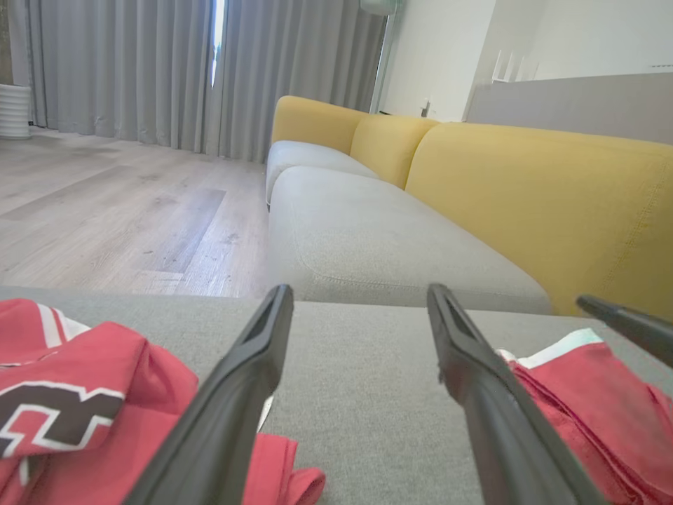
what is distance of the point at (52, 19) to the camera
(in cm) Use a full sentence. The point at (52, 19) sits 278.9 cm from the camera.
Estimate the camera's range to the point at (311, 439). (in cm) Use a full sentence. The camera sees the point at (311, 439) at a depth of 21.1 cm.
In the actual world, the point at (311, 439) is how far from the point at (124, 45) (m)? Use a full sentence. The estimated distance from the point at (124, 45) to the point at (311, 439) is 3.726 m.
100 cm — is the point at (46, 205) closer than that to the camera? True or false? false
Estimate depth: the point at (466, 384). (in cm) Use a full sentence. The camera sees the point at (466, 384) at a depth of 7.6 cm.
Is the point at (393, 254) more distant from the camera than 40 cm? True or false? true
